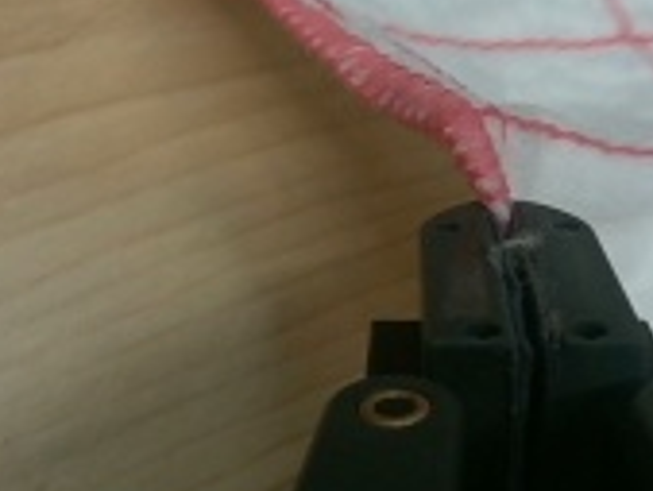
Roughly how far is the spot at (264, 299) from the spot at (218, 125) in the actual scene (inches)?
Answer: 1.3 inches
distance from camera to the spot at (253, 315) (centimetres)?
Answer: 12.7 centimetres
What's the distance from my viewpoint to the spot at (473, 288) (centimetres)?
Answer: 8.7 centimetres
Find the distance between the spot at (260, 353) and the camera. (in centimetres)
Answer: 12.4 centimetres
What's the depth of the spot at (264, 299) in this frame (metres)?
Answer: 0.128 metres
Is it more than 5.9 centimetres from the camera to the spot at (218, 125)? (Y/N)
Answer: Y
